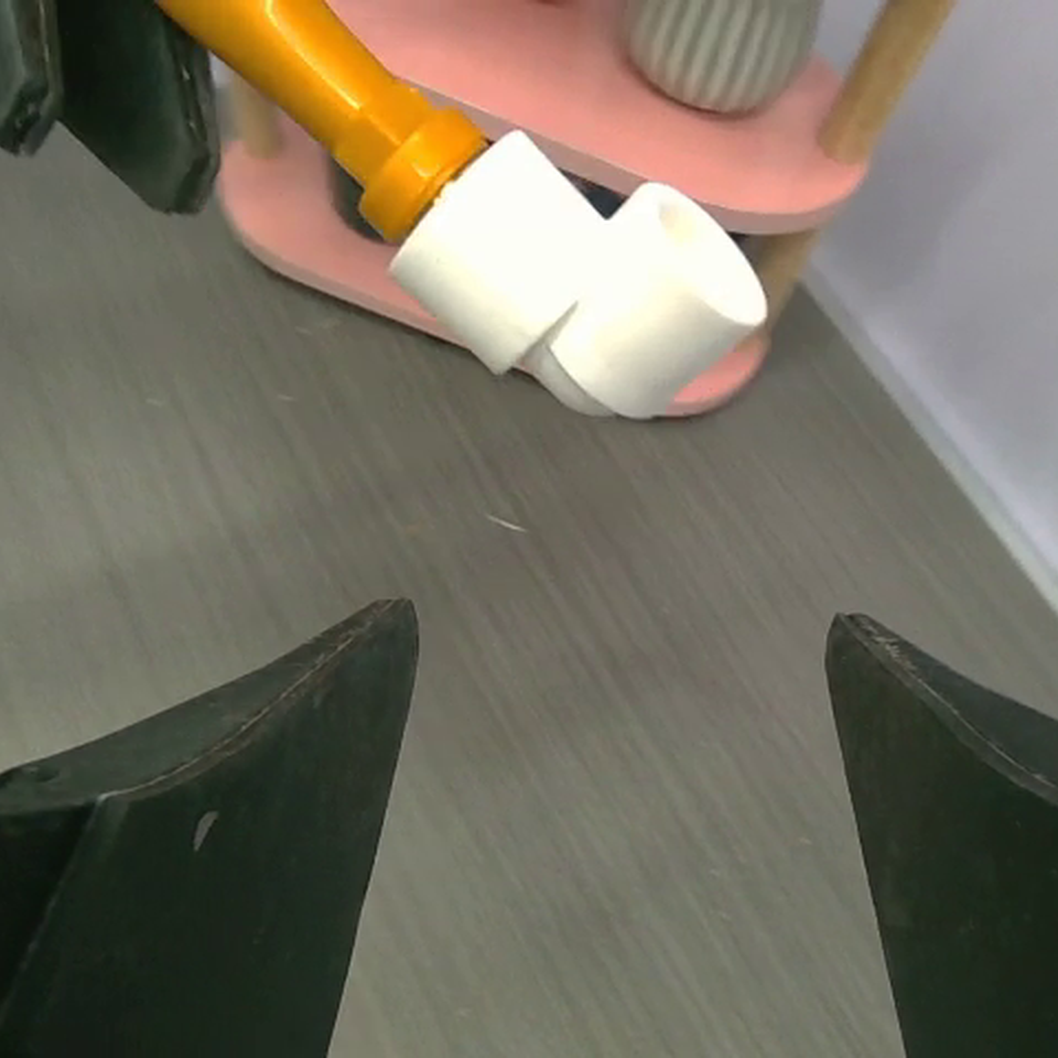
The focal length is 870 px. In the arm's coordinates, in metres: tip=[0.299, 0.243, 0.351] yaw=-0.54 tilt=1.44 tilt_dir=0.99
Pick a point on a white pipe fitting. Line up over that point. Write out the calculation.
White pipe fitting: at (576, 276)
Going straight down, the gripper lands at: (449, 908)
Offset right in the image ≈ -0.016 m (measured parallel to the ground, though from here the point appears right of the landing spot)
Offset up in the image ≈ 0.048 m
Image right, in the arm's axes = (cos(yaw), sin(yaw)) = (cos(-0.54), sin(-0.54)) = (0.858, -0.514)
Image up, in the arm's axes = (-sin(yaw), cos(yaw)) = (0.514, 0.858)
Move = offset right × image right + offset up × image up = -0.016 × (0.858, -0.514) + 0.048 × (0.514, 0.858) = (0.011, 0.049) m
Goal = tip + move = (0.299, 0.243) + (0.011, 0.049) = (0.310, 0.292) m
Distance to move = √(0.011² + 0.049²) = 0.050 m
Already lined up (within 0.02 m)? 0.050 ≥ 0.02, so no
